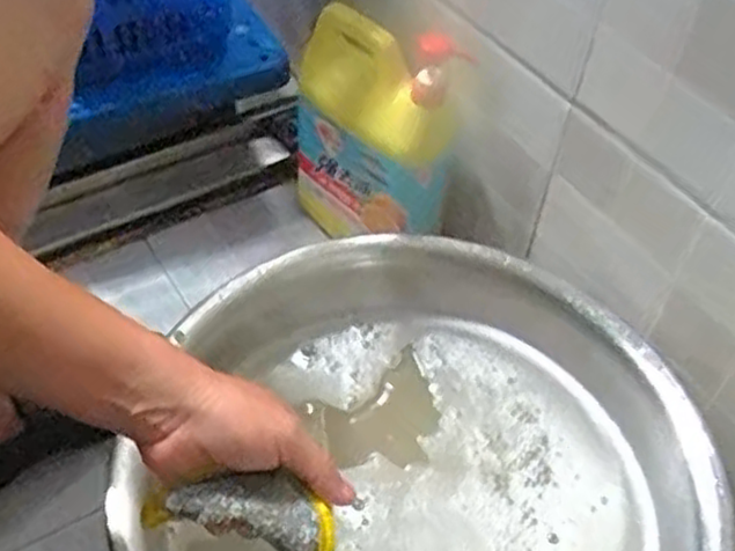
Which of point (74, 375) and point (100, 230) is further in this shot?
point (100, 230)

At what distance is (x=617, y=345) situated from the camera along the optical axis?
727 millimetres

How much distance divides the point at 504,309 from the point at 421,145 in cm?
17.4

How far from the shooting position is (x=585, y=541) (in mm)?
668

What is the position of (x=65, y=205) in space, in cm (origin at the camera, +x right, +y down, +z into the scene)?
(-34.4, -8.0, 94.7)

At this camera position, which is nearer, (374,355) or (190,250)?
(374,355)

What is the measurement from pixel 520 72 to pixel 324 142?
0.221 m

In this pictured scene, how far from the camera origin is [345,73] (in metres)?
0.826

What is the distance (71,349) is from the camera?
1.558 feet

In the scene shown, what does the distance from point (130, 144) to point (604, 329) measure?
564mm

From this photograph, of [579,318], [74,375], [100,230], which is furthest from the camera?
[100,230]

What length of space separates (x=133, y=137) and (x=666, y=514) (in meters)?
0.667

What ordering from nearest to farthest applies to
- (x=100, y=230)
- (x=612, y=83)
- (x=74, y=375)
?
(x=74, y=375)
(x=612, y=83)
(x=100, y=230)

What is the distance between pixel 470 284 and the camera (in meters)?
0.795

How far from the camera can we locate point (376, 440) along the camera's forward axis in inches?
28.58

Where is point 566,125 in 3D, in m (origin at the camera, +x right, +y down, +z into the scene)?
(0.171, -0.129, 0.728)

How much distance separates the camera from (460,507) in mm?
681

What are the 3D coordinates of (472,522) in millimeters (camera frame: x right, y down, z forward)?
(84, 197, 673)

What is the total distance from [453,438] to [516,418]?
5.9cm

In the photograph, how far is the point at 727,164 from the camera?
0.593 metres

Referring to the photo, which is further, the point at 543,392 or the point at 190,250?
the point at 190,250

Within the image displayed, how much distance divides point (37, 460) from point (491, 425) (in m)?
0.393

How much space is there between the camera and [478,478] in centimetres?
70.0
